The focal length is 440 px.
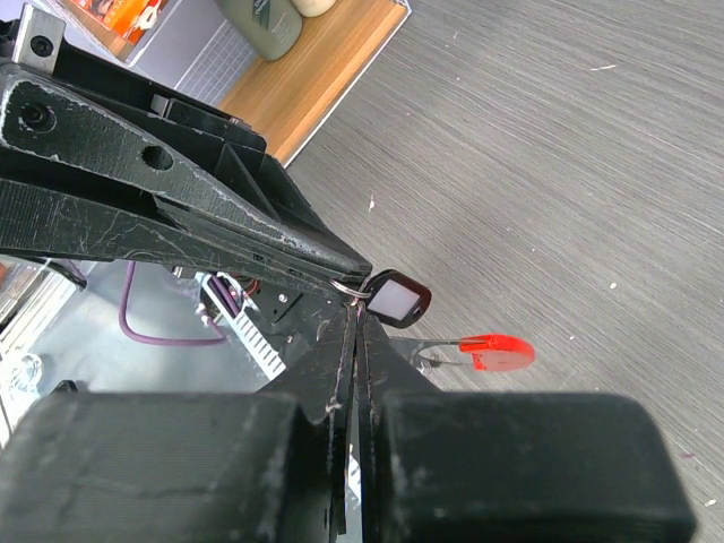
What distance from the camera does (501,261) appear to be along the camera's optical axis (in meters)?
0.46

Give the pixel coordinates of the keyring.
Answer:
(398, 299)

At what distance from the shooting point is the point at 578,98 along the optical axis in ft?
1.55

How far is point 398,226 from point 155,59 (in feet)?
1.41

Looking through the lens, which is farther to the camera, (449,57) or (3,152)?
(449,57)

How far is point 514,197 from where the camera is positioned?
0.47 meters

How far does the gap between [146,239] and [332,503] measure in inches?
4.58

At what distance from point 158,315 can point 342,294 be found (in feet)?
1.86

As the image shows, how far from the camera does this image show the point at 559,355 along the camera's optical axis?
0.41 meters

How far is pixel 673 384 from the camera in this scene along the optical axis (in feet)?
1.22

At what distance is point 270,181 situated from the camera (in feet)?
0.65

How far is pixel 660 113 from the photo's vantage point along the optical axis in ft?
1.43

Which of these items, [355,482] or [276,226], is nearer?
[355,482]

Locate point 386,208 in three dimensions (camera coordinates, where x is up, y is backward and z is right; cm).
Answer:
(7.5, -53.6, 2.7)

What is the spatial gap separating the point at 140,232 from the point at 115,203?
0.01 m

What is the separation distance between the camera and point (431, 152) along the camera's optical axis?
53.1 cm

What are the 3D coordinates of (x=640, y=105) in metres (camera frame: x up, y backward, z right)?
(0.168, -0.445, 0.281)
